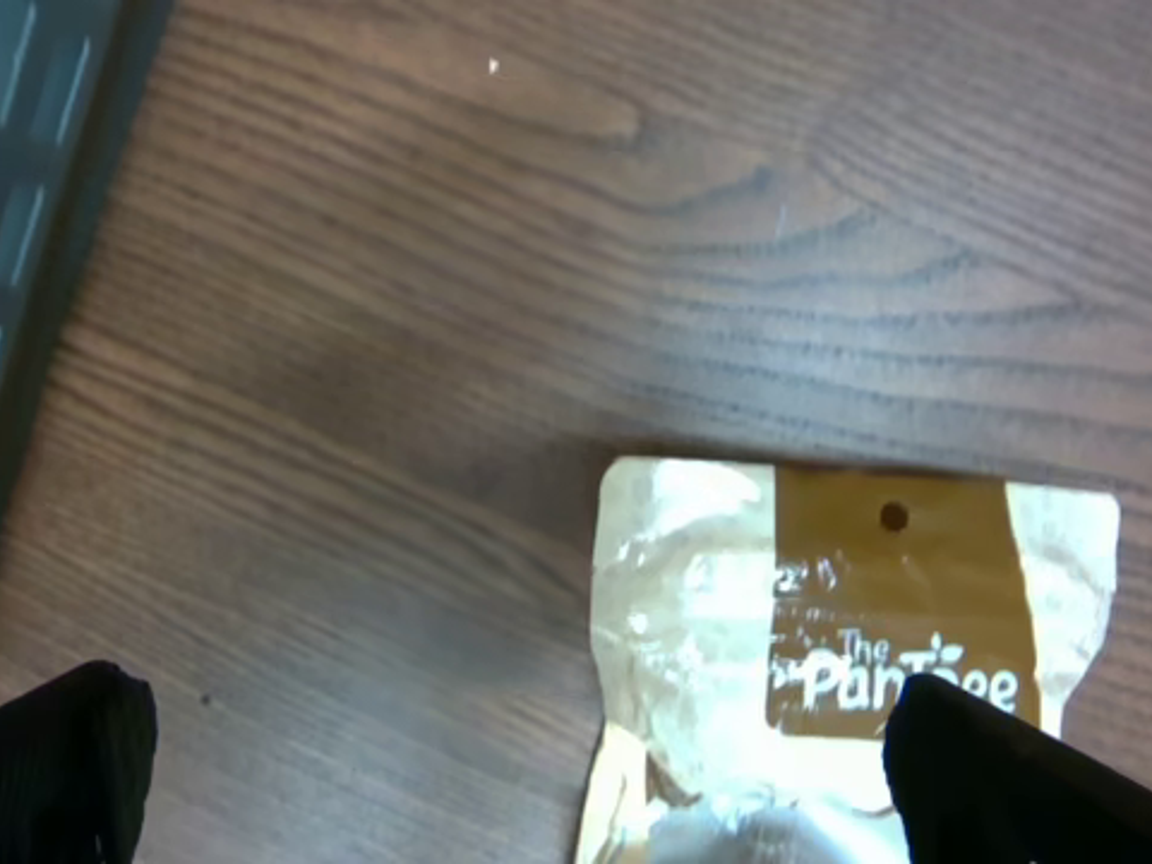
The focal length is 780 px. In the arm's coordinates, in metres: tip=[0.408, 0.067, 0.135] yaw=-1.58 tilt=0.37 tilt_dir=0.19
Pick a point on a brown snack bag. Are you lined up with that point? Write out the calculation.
Brown snack bag: at (802, 584)
Going straight down, the gripper lands at: (539, 502)
Offset right in the image: about 0.065 m
Offset up in the image: about -0.010 m
Image right, in the arm's axes = (cos(yaw), sin(yaw)) = (cos(-1.58), sin(-1.58)) = (-0.009, -1.000)
Image up, in the arm's axes = (-sin(yaw), cos(yaw)) = (1.000, -0.009)
Move = offset right * image right + offset up * image up = 0.065 * (-0.009, -1.000) + (-0.010) * (1.000, -0.009) = (-0.011, -0.065) m
New position = tip + move = (0.408, 0.067) + (-0.011, -0.065) = (0.397, 0.002) m
Length of the move = sqrt((-0.011)^2 + (-0.065)^2) = 0.066 m
Lined up (within 0.02 m)? 0.066 >= 0.02, so no
